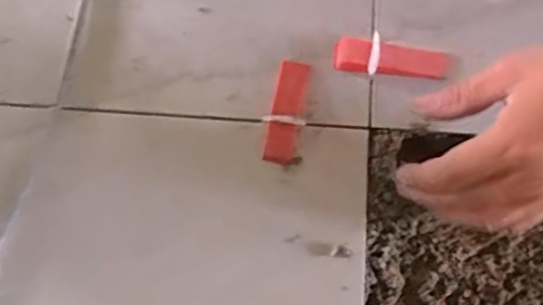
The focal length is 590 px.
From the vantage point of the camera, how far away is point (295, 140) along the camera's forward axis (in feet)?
1.35

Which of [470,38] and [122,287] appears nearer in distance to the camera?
[122,287]

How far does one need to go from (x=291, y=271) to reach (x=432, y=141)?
5.52 inches

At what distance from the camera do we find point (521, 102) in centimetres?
33.7

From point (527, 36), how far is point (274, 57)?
0.18m

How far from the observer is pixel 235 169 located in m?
0.41

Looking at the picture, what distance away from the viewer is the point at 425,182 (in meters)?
0.37

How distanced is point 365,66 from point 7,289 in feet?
0.94

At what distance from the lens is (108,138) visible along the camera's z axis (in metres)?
0.41

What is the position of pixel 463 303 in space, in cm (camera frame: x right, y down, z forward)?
(14.5, 11.4, 45.0)

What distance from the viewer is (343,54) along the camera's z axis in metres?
0.41

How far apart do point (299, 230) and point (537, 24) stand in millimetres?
232

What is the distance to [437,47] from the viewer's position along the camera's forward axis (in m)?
0.43

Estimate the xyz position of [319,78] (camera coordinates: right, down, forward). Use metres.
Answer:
(0.035, -0.054, 0.429)

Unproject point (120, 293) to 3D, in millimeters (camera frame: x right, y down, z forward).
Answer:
(-100, 94, 390)

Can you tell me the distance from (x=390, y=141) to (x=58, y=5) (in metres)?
0.26

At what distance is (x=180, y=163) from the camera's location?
41.4cm

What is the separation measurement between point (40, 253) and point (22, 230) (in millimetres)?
21

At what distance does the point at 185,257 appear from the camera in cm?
39.9
